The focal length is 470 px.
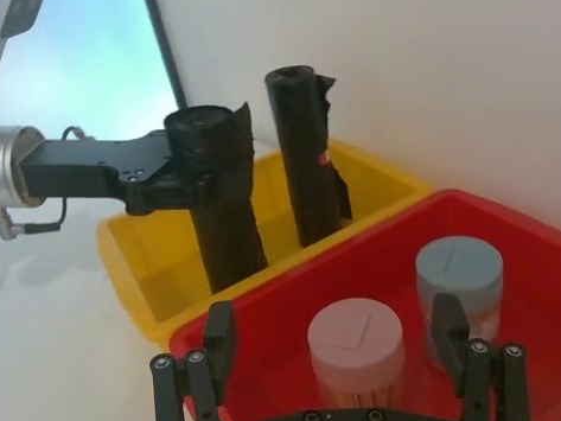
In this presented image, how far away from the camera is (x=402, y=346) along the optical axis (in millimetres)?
230

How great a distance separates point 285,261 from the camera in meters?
0.320

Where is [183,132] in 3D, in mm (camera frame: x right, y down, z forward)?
(-60, -48, 296)

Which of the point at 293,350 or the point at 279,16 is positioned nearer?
the point at 293,350

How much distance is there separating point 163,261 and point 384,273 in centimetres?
22.2

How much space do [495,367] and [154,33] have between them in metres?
0.901

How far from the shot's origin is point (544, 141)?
1.005 feet

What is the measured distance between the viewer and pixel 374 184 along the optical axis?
0.417 meters

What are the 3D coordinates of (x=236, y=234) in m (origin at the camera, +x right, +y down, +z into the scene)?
(-0.032, 0.018, 0.346)

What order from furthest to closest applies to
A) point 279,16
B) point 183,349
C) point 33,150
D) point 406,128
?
point 279,16 > point 406,128 > point 33,150 > point 183,349

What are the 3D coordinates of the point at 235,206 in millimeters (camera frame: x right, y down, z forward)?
(-31, -2, 335)

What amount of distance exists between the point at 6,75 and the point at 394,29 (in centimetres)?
72.0

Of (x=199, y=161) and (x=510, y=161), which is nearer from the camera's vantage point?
(x=199, y=161)

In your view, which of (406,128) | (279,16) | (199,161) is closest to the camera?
(199,161)

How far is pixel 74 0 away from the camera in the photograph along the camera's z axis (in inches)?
32.47

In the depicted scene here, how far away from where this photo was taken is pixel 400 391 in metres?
0.245

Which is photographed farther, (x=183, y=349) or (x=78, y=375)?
(x=78, y=375)

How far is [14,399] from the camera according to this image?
367 millimetres

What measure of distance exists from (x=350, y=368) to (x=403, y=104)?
0.271m

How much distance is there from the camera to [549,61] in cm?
28.2

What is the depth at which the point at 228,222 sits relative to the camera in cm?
33.9

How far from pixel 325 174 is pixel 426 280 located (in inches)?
6.44

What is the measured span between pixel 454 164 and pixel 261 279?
0.198 m
